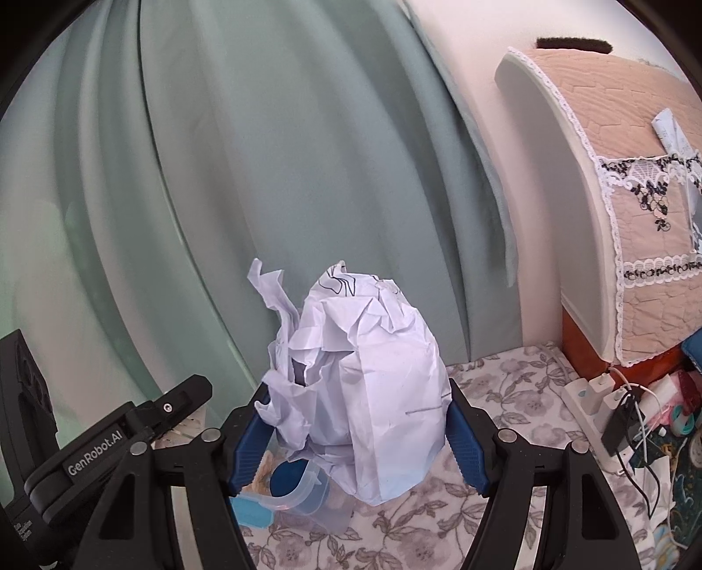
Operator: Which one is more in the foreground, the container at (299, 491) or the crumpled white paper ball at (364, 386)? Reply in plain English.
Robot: Comparing the container at (299, 491) and the crumpled white paper ball at (364, 386), the smaller distance from the camera belongs to the crumpled white paper ball.
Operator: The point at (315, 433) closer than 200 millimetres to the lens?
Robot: yes
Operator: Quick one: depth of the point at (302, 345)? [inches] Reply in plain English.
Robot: The range from the camera to the point at (302, 345) is 3.4 inches.
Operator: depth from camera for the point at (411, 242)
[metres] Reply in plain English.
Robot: Relative to the camera, the point at (411, 242) sits at a depth of 0.414 metres.
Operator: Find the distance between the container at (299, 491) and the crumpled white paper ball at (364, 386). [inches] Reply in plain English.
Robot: The straight-line distance between the container at (299, 491) and the crumpled white paper ball at (364, 386) is 9.6 inches.
